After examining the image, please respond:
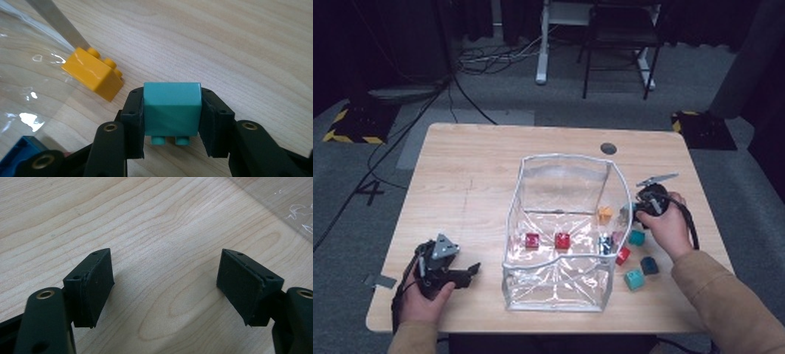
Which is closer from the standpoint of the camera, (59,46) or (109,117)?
(109,117)

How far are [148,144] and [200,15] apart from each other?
0.409 ft

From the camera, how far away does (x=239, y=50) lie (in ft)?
0.449

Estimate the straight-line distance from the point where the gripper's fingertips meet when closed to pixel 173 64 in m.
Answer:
0.037

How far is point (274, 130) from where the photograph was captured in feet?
0.379

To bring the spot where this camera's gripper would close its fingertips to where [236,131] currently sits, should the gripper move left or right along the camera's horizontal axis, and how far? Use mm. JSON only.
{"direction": "right", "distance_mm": 24}

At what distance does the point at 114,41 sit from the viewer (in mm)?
148

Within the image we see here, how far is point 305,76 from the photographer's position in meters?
0.126

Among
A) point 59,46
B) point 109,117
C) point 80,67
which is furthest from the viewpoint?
point 59,46

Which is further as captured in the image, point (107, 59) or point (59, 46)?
point (59, 46)

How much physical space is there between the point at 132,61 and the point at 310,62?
146 millimetres

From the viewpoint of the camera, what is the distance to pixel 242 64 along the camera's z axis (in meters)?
0.133

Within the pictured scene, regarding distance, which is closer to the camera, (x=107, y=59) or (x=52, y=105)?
(x=107, y=59)

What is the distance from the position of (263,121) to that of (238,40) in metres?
0.070

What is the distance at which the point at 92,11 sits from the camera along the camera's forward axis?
161 mm

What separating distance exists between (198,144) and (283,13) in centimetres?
14.2

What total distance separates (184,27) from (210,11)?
0.031 m

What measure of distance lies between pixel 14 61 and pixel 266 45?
8.93 inches

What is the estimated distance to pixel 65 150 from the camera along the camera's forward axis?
0.121 meters

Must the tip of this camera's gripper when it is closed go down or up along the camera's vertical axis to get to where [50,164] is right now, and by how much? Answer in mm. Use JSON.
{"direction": "down", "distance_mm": 18}

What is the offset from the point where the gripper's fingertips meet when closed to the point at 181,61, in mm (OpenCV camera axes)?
(13, -30, 25)

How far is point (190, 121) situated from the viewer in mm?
82

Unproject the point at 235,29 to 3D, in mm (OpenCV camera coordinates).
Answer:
(72, -53, 143)

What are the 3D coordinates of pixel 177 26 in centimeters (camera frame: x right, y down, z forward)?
(2.0, -5.8, 14.8)

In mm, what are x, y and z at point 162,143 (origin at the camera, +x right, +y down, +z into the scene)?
(4, 30, 87)

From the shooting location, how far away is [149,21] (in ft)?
0.500

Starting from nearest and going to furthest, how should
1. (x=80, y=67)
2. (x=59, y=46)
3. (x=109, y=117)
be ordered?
(x=80, y=67) → (x=109, y=117) → (x=59, y=46)
